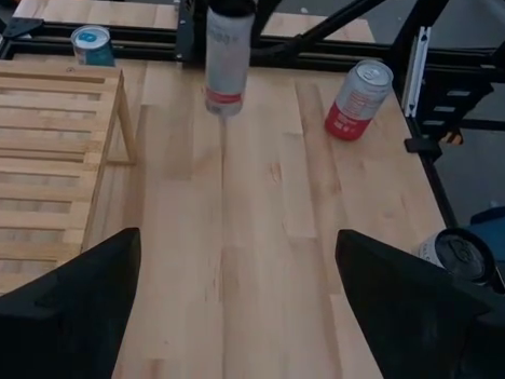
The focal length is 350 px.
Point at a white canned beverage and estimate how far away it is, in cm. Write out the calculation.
Location: (228, 40)
Edge pixels: (206, 55), (249, 58)
Size in pixels = √((249 − 206)² + (58 − 55)²) = 43 px
True size ≈ 5.5 cm
Distance from the camera = focal length × true size ÷ size in pixels = 350 × 5.5 ÷ 43 = 44.8 cm
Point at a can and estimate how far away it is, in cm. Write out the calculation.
Location: (367, 86)
Edge pixels: (341, 138), (379, 61)
Size in pixels = √((379 − 341)² + (138 − 61)²) = 86 px
True size ≈ 12.5 cm
Distance from the camera = focal length × true size ÷ size in pixels = 350 × 12.5 ÷ 86 = 50.9 cm
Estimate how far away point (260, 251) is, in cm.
47.0
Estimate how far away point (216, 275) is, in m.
0.448
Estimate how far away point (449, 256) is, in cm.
31.5
